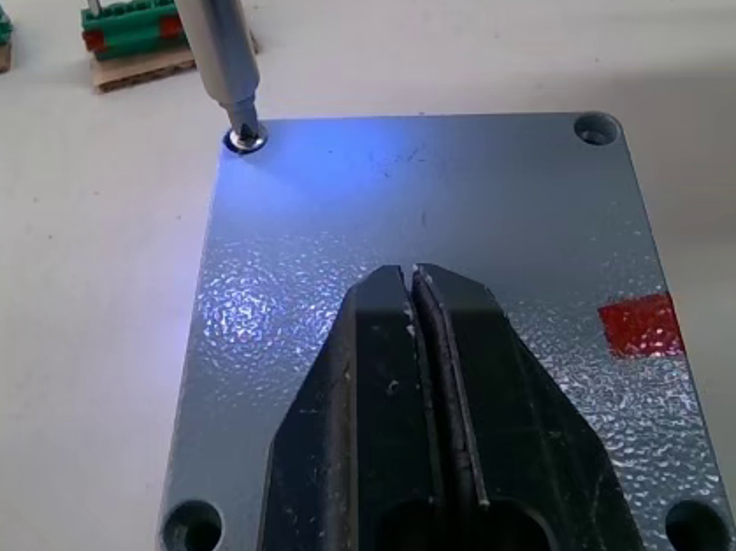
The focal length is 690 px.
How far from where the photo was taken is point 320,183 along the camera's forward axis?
0.12 metres

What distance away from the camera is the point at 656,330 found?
0.11 meters

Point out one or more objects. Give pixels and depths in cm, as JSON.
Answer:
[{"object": "grey lid", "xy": [483, 218], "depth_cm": 11.7}]

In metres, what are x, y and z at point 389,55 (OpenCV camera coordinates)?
(0.007, -0.069, 0.213)

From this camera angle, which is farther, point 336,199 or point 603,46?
point 603,46

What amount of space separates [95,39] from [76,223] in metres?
0.06

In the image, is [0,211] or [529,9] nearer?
[0,211]

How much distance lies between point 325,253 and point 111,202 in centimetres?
9.6

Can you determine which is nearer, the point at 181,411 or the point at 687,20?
the point at 181,411

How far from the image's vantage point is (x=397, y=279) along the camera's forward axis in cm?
9.6

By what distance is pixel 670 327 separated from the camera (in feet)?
0.35

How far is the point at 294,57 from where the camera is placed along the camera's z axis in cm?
21.3

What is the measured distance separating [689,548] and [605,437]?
17 millimetres

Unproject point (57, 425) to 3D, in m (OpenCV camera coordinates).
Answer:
(-0.069, 0.033, 0.153)

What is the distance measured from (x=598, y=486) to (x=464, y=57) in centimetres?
17.2

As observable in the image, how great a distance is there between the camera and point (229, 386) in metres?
0.10

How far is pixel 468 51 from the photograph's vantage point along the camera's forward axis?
0.21 metres

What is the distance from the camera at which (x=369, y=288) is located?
93 millimetres
